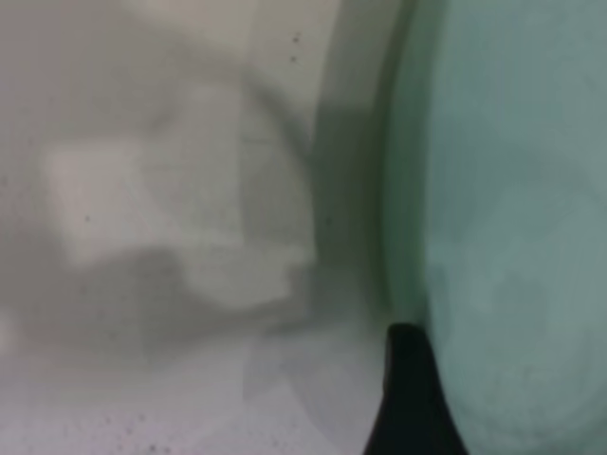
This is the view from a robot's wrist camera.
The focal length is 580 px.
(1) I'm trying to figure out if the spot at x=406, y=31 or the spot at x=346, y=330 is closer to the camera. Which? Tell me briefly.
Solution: The spot at x=406, y=31, by the look of it.
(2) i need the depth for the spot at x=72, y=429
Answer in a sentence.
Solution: I'd estimate 0.11 meters.
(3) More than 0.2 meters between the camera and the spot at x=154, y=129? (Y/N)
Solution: N
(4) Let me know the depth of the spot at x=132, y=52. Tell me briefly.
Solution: Maybe 0.11 meters.
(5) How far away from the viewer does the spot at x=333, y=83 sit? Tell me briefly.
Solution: 0.13 meters.
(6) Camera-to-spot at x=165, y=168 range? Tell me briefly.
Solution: 0.11 meters or so.
